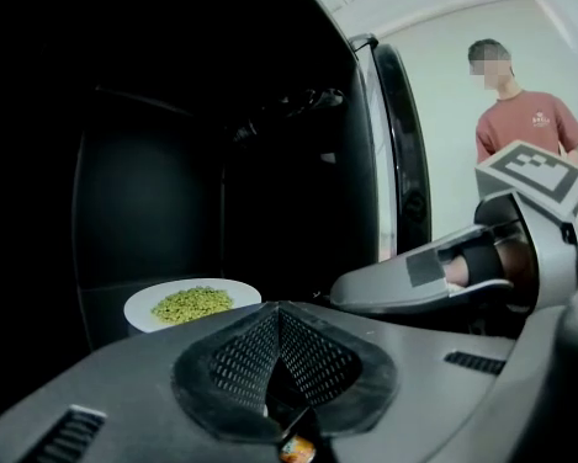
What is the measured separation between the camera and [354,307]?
0.102m

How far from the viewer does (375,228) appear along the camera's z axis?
0.707 feet

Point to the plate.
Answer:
[192,303]

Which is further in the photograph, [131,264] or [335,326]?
[131,264]

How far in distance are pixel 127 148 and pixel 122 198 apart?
0.275 ft

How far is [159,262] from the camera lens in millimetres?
279

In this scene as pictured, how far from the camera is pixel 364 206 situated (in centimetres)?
21.9

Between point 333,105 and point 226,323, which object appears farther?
point 333,105

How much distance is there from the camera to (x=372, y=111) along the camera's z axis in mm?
208

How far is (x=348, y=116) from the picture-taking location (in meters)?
0.214

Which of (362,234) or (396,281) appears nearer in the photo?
(396,281)

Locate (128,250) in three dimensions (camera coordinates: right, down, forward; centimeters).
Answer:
(-25.1, 3.6, 23.7)

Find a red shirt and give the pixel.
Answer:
(524, 129)

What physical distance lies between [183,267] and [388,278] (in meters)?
0.335

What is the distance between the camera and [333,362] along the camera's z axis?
0.072 m

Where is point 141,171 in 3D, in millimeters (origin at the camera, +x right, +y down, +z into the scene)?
(-243, -95, 245)

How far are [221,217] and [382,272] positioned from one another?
340 millimetres

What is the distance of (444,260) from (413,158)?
172 mm

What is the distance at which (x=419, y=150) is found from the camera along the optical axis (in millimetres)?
191
